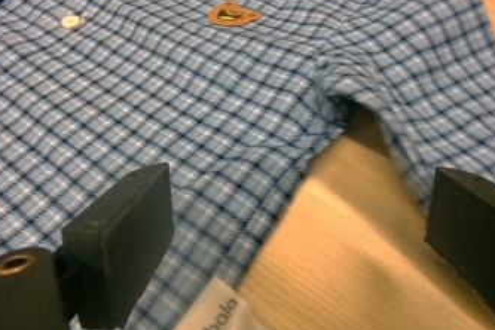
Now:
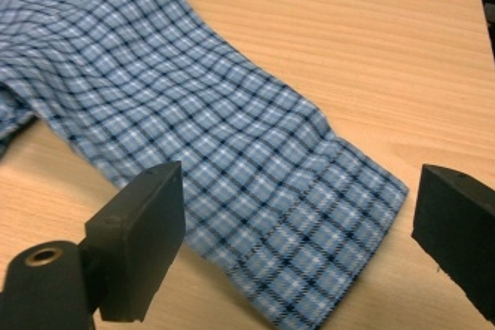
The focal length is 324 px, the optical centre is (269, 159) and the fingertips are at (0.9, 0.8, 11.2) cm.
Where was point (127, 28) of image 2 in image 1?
[430, 53]
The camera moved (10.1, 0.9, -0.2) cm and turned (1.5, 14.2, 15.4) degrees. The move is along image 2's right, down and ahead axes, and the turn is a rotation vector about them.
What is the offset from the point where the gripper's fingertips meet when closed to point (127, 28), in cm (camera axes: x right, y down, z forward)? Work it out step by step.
In image 1: (430, 53)
Lens distortion: small
With the camera's turn undone = (430, 53) rotated by (-1.5, -14.2, -15.4) degrees = (310, 44)
Shift in x = 310 − 127 = 183 px
Pixels from centre = 310 − 269 = 41 px
Depth = (focal length × move right − pixels from centre × move ahead) ÷ shift = (324 × 10.1 − 41 × (-0.2)) ÷ 183 = (3272.4 − (-8.2)) ÷ 183 = 3280.6 ÷ 183 = 17.9 cm
Right of the camera = (x − centre x) × depth ÷ focal length = (127 − 269) × 17.9 ÷ 324 = -7.8 cm
Down from the camera = (y − centre y) × depth ÷ focal length = (28 − 159) × 17.9 ÷ 324 = -7.2 cm
Offset = (right, down, depth) − fingertips = (-7.8, -7.2, 17.9) − (0.9, 0.8, 11.2) = (-8.7, -8.0, 6.7) cm
If I closed now, would that point be between the fingertips? no
